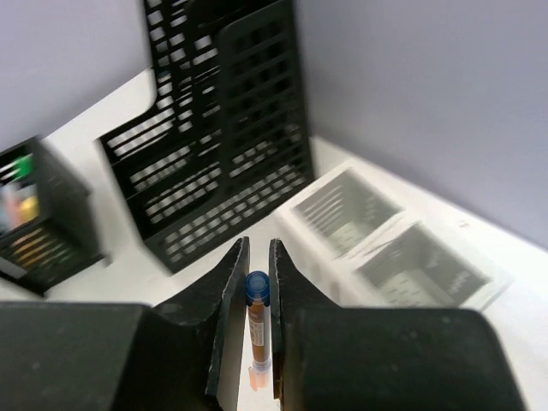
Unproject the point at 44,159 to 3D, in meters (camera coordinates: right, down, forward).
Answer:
(-0.334, -0.074, 0.482)

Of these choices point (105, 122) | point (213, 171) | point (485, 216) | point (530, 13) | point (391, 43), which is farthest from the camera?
point (105, 122)

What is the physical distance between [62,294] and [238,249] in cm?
47.7

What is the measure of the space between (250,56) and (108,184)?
41.2cm

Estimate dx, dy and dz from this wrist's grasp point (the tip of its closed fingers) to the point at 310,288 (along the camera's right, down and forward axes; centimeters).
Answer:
(1.6, 0.5, -5.9)

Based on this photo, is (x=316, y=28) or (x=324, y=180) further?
(x=316, y=28)

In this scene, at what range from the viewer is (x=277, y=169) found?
0.449 m

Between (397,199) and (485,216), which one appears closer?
(397,199)

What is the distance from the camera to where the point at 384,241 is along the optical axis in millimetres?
303

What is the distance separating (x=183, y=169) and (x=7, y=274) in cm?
28.1

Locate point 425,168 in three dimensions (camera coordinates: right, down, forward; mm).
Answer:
(209, -59, 461)

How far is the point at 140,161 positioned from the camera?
21.45 inches

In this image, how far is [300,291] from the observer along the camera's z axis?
3.49 inches

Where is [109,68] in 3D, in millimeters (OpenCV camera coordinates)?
(-393, -339, 789)

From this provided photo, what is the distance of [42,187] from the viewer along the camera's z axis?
0.434 metres

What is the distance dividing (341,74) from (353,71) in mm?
24

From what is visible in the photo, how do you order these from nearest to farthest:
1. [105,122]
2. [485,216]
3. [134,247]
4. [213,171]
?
[485,216], [134,247], [213,171], [105,122]

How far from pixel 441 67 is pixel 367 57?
0.093 m

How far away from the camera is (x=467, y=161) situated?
40.5 cm

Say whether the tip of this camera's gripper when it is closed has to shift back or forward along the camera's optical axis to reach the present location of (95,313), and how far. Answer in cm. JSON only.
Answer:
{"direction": "back", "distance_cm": 11.6}

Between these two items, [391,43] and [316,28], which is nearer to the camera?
[391,43]

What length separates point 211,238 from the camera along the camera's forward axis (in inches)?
18.54

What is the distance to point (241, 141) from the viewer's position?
1.268ft

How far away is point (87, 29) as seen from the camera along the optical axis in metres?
0.720

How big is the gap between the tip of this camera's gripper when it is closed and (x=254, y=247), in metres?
0.331

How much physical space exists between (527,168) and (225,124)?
12.87 inches

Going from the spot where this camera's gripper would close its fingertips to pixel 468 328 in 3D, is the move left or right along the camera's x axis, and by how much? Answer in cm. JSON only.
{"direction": "right", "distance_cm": 2.6}
